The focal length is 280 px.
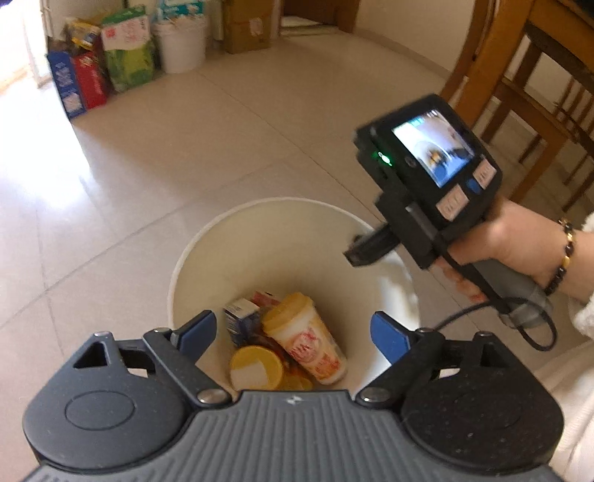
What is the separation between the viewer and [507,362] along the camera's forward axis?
66 mm

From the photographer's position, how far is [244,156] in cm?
69.6

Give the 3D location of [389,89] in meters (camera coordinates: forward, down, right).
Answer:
(1.048, -0.730, 0.423)

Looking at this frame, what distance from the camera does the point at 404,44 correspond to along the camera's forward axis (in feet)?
4.95

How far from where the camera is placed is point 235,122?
0.78 metres

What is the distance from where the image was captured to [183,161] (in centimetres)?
66.9

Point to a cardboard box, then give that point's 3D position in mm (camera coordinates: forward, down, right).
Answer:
[244,26], at (1034, -1139, -265)

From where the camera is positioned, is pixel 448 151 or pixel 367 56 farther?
pixel 367 56

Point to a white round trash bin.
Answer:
(230, 237)

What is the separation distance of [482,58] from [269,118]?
71.2 centimetres

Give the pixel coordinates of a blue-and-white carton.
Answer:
(241,315)

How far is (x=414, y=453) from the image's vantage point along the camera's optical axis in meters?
0.04

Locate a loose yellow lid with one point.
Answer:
(256, 366)

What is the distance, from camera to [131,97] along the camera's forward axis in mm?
850

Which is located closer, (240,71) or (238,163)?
(238,163)

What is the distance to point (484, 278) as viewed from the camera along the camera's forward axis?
162 millimetres

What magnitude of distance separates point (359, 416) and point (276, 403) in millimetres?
20

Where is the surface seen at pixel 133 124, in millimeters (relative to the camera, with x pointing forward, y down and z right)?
(749, -433, -561)

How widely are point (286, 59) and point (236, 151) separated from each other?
798mm

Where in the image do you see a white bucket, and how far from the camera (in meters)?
[182,44], 0.869 meters

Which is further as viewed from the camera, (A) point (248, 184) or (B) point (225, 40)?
(B) point (225, 40)

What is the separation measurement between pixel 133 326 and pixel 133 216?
0.867 ft
